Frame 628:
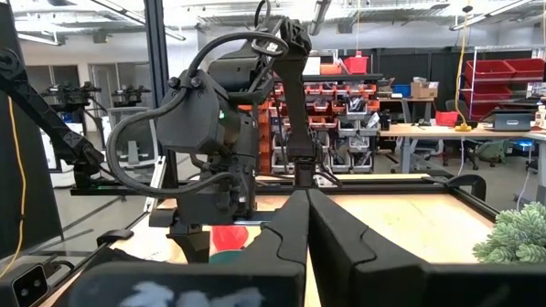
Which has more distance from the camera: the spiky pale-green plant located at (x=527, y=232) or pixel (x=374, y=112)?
Pixel (x=374, y=112)
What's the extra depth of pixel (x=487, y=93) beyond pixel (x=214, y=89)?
Approx. 3.13 m
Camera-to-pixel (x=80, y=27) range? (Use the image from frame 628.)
Approx. 4.50 m
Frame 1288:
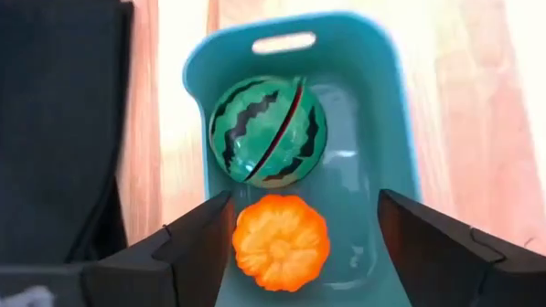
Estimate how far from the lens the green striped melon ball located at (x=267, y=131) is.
Approx. 0.13 m
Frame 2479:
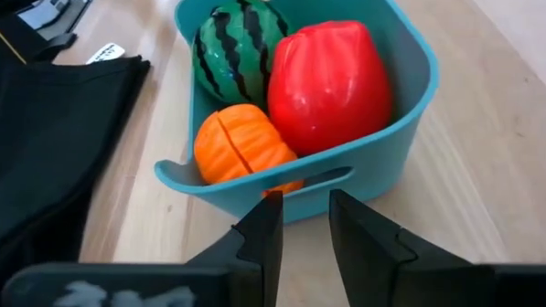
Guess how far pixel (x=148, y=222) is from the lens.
Approx. 0.17 m
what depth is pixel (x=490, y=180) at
Approx. 0.12 m
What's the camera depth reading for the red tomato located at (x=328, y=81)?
Approx. 0.11 m
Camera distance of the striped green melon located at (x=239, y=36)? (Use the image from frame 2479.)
Approx. 0.15 m
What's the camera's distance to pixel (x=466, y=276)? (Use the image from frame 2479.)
Approx. 0.04 m
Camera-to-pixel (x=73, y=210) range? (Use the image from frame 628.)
Approx. 2.75 m
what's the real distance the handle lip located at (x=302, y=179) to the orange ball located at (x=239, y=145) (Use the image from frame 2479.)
Approx. 0.03 m
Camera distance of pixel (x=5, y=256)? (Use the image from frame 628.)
Approx. 1.91 m
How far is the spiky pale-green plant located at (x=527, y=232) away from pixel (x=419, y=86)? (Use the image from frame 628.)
Approx. 3.55 m
